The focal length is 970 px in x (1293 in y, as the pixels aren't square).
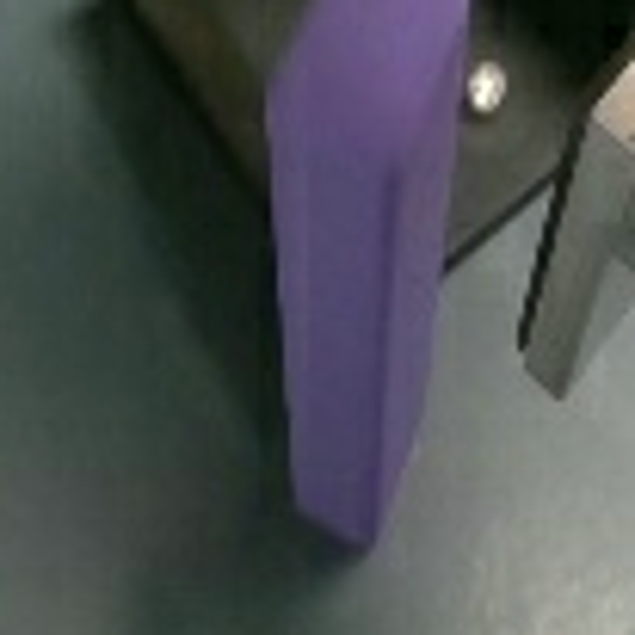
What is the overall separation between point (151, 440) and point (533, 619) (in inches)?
3.56

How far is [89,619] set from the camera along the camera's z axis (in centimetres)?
20.7

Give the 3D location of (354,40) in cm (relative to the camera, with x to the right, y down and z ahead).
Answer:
(0.5, -3.0, 13.8)

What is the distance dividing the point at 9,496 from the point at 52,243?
5.4 cm

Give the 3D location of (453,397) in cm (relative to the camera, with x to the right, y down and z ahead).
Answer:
(3.2, 1.4, 22.8)

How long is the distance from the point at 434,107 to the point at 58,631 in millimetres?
123

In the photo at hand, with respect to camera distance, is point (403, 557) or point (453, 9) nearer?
point (453, 9)

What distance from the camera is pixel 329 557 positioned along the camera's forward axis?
21.2 cm

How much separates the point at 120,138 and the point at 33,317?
0.154 feet

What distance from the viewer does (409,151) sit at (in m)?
0.132

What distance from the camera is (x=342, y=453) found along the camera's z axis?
188mm

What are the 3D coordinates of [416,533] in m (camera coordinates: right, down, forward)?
(0.022, 0.036, 0.214)

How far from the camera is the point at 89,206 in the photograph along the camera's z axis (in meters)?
0.253

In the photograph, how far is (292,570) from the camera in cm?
21.1

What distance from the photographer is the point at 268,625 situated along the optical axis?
0.677 ft

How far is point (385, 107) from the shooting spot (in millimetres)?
132

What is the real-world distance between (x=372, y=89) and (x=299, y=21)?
0.142 meters

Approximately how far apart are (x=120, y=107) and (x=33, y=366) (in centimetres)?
6.4

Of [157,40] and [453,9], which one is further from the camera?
[157,40]

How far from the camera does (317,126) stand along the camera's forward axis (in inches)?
5.19
